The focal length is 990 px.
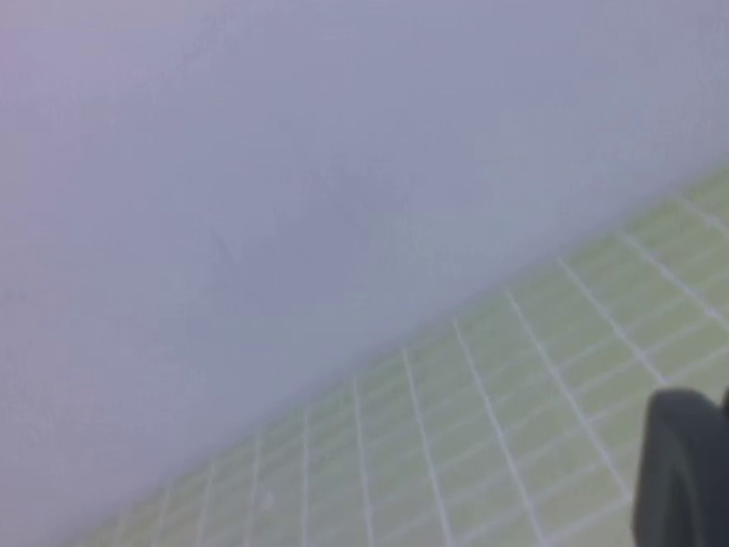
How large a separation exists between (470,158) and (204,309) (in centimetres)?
24.2

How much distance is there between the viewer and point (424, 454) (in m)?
0.649

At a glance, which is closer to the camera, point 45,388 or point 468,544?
point 468,544

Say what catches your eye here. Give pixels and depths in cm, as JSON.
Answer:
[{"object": "pale wall", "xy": [312, 117], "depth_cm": 74.2}]

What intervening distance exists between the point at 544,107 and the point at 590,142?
45mm

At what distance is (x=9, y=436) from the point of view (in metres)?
0.839

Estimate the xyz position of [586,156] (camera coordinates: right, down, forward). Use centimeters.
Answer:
(16.8, -8.8, 75.8)

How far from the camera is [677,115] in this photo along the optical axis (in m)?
0.749

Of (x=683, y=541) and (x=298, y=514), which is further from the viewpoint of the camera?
(x=298, y=514)

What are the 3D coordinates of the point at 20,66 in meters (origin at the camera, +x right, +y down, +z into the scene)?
(-0.247, -0.149, 0.717)

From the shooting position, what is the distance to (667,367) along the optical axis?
583 millimetres

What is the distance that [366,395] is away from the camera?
2.558 feet

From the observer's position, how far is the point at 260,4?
708 millimetres

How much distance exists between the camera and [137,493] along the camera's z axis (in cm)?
86.0

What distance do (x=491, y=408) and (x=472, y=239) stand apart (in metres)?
0.173

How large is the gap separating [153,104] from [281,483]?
0.295m

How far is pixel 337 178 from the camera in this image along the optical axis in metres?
0.761

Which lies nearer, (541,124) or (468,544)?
(468,544)
